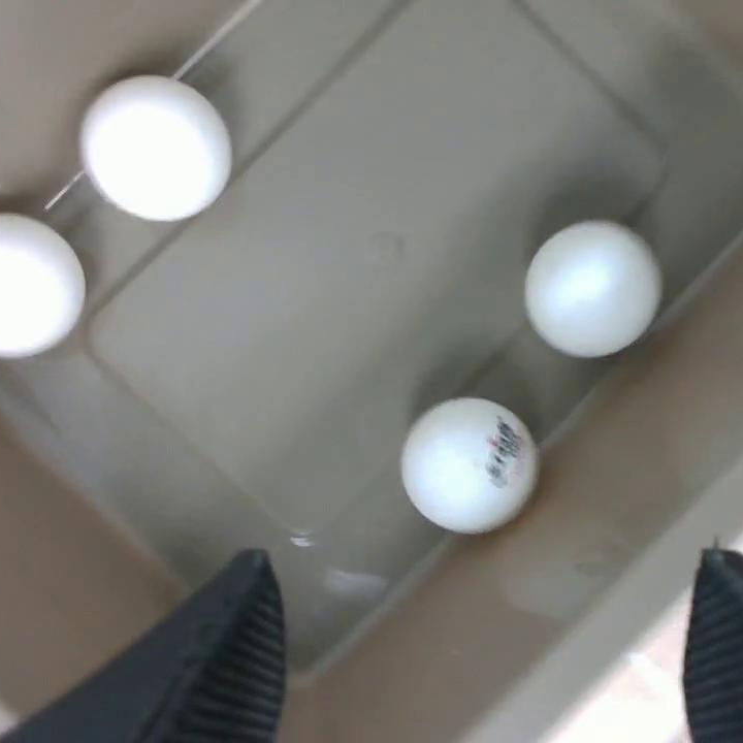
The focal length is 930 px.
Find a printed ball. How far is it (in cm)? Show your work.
Pixel: (470, 465)
Opposite edges: (400, 465), (539, 465)
Size in pixels = 539 - 400 = 139 px
True size ≈ 4.0 cm
Distance from the camera = focal length × true size / size in pixels = 930 × 4.0 / 139 = 26.8 cm
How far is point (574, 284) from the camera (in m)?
0.265
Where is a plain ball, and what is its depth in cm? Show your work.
Pixel: (592, 289)
Opposite edges: (525, 306), (660, 272)
Size in pixels = √((660 - 525)² + (306 - 272)²) = 139 px
True size ≈ 4.0 cm
Distance from the camera = focal length × true size / size in pixels = 930 × 4.0 / 139 = 26.8 cm
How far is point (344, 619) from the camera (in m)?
0.291
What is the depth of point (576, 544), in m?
0.241
